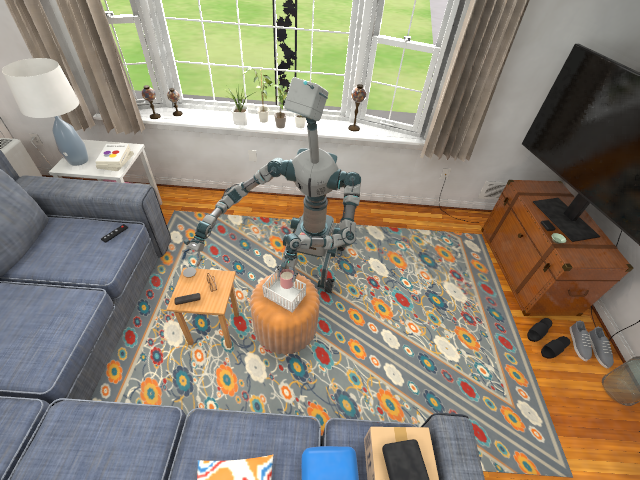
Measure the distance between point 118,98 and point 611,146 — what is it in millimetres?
3337

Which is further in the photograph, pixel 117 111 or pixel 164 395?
pixel 117 111

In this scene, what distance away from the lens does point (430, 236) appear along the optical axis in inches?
122.84

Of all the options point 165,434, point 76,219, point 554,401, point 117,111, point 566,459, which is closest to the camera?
point 165,434

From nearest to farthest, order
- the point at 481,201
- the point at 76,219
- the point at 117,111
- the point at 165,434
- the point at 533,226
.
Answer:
the point at 165,434 → the point at 76,219 → the point at 533,226 → the point at 117,111 → the point at 481,201

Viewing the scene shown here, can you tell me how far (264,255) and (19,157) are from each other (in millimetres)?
2167

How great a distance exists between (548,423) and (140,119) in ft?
11.60

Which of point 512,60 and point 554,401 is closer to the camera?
point 554,401

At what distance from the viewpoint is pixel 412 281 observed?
108.66 inches

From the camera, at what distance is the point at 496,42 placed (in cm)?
224.1

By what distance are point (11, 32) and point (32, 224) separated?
147.1 centimetres

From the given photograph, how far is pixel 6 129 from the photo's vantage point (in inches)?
119.09

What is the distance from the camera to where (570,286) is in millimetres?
2349

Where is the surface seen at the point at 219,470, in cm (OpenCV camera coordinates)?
(-38.7, 88.7, 135.7)

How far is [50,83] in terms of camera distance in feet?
6.91

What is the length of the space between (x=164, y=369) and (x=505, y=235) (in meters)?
2.68

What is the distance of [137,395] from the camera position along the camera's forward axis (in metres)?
2.06

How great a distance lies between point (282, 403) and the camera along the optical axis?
6.805 feet

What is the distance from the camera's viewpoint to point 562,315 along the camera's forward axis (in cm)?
262.2

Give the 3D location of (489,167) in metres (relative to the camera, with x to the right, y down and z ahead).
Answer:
(1.480, -0.633, 3.079)

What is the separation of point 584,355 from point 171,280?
293.6 cm

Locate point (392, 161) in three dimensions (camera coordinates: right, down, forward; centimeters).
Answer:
(63.4, -68.6, 308.2)

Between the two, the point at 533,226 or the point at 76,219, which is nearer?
the point at 76,219
